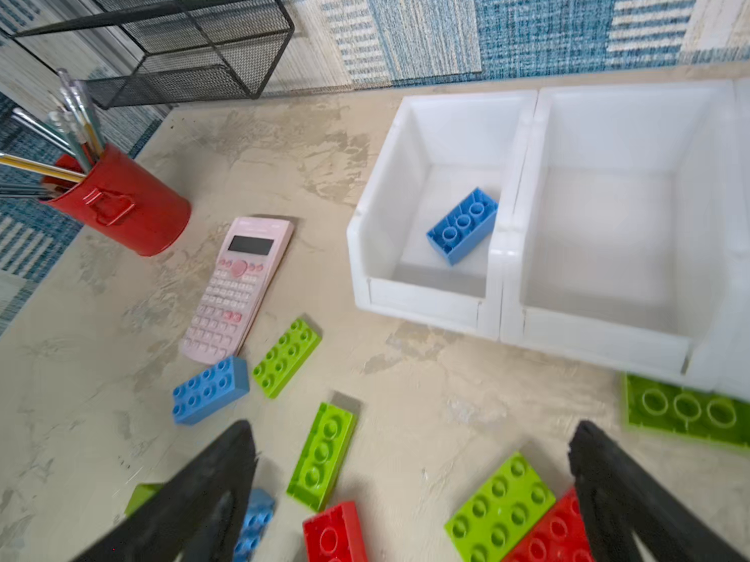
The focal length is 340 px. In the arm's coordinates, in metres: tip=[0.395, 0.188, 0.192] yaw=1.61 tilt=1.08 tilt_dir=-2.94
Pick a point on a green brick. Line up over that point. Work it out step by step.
Green brick: at (511, 502)
Going straight down, the gripper lands at: (483, 476)
Error right in the picture ~ 0.017 m
Error up in the picture ~ -0.014 m
Picture right, in the arm's axes = (cos(yaw), sin(yaw)) = (cos(1.61), sin(1.61)) = (-0.039, 0.999)
Picture up, in the arm's axes = (-sin(yaw), cos(yaw)) = (-0.999, -0.039)
Move = error right * picture right + error up * picture up = 0.017 * (-0.039, 0.999) + (-0.014) * (-0.999, -0.039) = (0.013, 0.018) m
Goal = tip + move = (0.395, 0.188) + (0.013, 0.018) = (0.408, 0.206) m
Length of the move = sqrt(0.013**2 + 0.018**2) = 0.022 m
Lined up before moving (within 0.02 m)? 0.022 >= 0.02, so no
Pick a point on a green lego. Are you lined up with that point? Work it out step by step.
Green lego: at (683, 411)
Going straight down, the gripper lands at: (483, 476)
Error right in the picture ~ 0.123 m
Error up in the picture ~ 0.027 m
Picture right, in the arm's axes = (cos(yaw), sin(yaw)) = (cos(1.61), sin(1.61)) = (-0.039, 0.999)
Picture up, in the arm's axes = (-sin(yaw), cos(yaw)) = (-0.999, -0.039)
Move = error right * picture right + error up * picture up = 0.123 * (-0.039, 0.999) + 0.027 * (-0.999, -0.039) = (-0.032, 0.122) m
Goal = tip + move = (0.395, 0.188) + (-0.032, 0.122) = (0.363, 0.310) m
Length of the move = sqrt((-0.032)**2 + 0.122**2) = 0.126 m
Lined up (within 0.02 m)? 0.126 >= 0.02, so no
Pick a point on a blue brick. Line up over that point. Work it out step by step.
Blue brick: at (222, 384)
Going straight down, the gripper lands at: (483, 476)
Error right in the picture ~ -0.219 m
Error up in the picture ~ 0.069 m
Picture right, in the arm's axes = (cos(yaw), sin(yaw)) = (cos(1.61), sin(1.61)) = (-0.039, 0.999)
Picture up, in the arm's axes = (-sin(yaw), cos(yaw)) = (-0.999, -0.039)
Move = error right * picture right + error up * picture up = -0.219 * (-0.039, 0.999) + 0.069 * (-0.999, -0.039) = (-0.060, -0.221) m
Goal = tip + move = (0.395, 0.188) + (-0.060, -0.221) = (0.335, -0.033) m
Length of the move = sqrt((-0.060)**2 + (-0.221)**2) = 0.229 m
Lined up before moving (within 0.02 m)? 0.229 >= 0.02, so no
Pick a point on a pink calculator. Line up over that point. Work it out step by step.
Pink calculator: at (255, 241)
Going straight down, the gripper lands at: (483, 476)
Error right in the picture ~ -0.224 m
Error up in the picture ~ 0.214 m
Picture right, in the arm's axes = (cos(yaw), sin(yaw)) = (cos(1.61), sin(1.61)) = (-0.039, 0.999)
Picture up, in the arm's axes = (-sin(yaw), cos(yaw)) = (-0.999, -0.039)
Move = error right * picture right + error up * picture up = -0.224 * (-0.039, 0.999) + 0.214 * (-0.999, -0.039) = (-0.205, -0.232) m
Goal = tip + move = (0.395, 0.188) + (-0.205, -0.232) = (0.190, -0.044) m
Length of the move = sqrt((-0.205)**2 + (-0.232)**2) = 0.310 m
Lined up before moving (within 0.02 m)? 0.310 >= 0.02, so no
